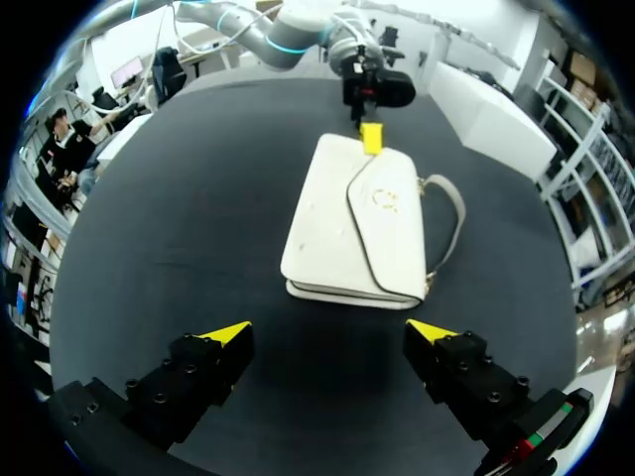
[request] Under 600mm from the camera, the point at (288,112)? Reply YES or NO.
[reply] YES
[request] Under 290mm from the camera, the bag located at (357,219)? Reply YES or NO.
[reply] YES
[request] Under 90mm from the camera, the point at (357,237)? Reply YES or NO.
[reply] NO
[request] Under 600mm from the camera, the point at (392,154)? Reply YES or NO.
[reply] YES
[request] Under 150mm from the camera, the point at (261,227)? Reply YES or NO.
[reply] NO
